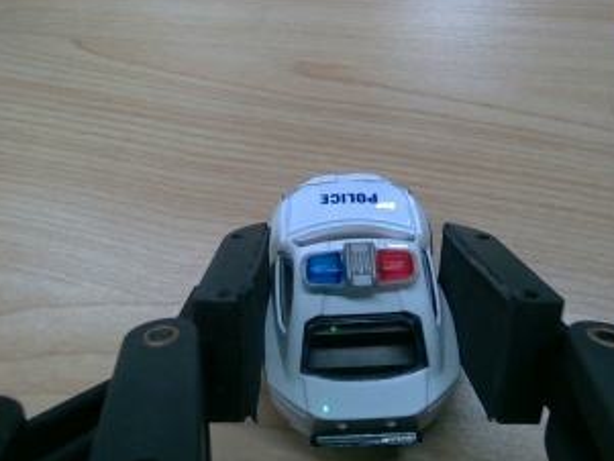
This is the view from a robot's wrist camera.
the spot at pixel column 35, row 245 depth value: 13.5cm
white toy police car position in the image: column 349, row 221
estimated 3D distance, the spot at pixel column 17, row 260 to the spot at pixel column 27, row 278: 0.8cm
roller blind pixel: Not in view
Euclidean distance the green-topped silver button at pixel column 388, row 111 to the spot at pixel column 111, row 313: Green-topped silver button not found
